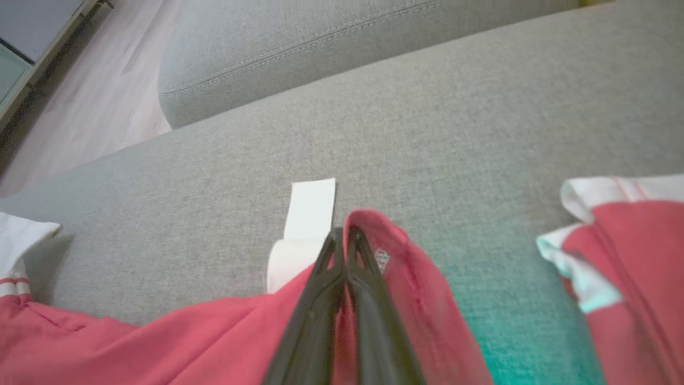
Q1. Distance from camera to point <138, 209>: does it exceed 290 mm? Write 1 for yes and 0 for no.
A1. 0

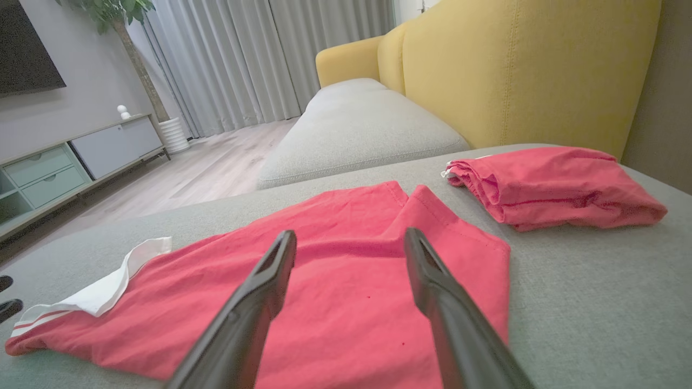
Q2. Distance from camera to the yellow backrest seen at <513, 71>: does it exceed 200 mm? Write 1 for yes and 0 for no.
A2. 1

